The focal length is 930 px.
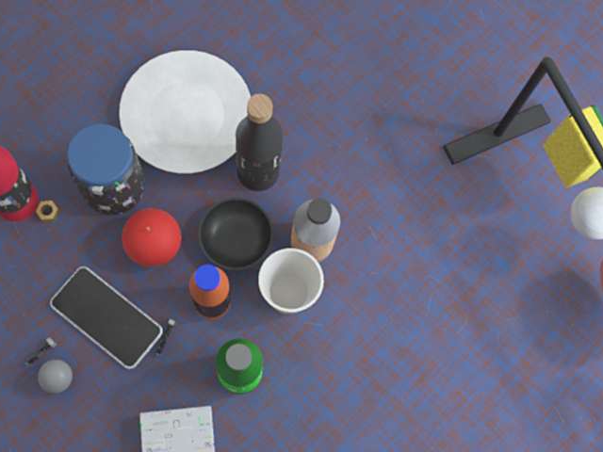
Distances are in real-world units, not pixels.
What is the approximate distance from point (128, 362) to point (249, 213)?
25.7 cm

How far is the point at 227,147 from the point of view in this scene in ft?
4.25

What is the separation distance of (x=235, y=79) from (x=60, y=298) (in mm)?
390

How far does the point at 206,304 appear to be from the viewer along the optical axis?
1.14 metres

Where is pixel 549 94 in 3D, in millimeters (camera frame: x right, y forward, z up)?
(363, 1359, 192)

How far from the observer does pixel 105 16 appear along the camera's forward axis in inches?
53.37

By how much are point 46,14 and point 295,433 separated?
0.70m

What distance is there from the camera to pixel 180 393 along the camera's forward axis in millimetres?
1213

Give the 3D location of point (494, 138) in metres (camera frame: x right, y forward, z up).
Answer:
(0.275, 1.322, 0.124)

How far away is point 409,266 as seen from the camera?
127.6cm

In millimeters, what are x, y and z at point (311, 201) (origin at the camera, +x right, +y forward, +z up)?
(12, 1129, 29)

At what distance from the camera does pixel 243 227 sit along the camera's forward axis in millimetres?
1275

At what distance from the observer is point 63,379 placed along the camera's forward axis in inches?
46.20

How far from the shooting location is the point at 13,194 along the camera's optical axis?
117.6cm

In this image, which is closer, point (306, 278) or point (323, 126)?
point (306, 278)

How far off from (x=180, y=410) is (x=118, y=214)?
283mm

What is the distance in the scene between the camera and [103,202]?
121.6cm

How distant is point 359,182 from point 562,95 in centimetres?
32.3

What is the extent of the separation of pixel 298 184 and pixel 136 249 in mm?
249
